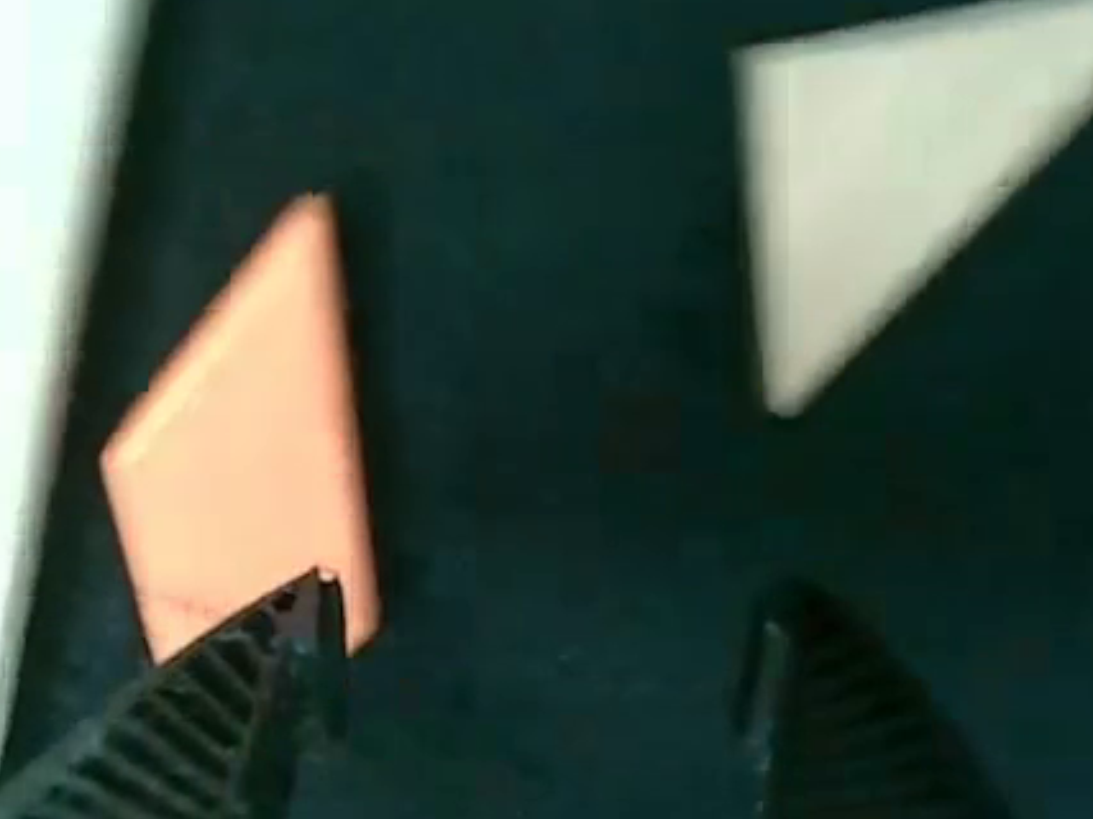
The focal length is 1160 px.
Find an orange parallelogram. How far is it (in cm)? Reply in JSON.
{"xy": [244, 461], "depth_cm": 11.8}
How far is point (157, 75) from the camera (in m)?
0.108
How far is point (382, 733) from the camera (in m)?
0.144
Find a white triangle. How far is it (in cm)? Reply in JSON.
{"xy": [922, 144], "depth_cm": 10.2}
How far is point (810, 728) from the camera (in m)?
0.098
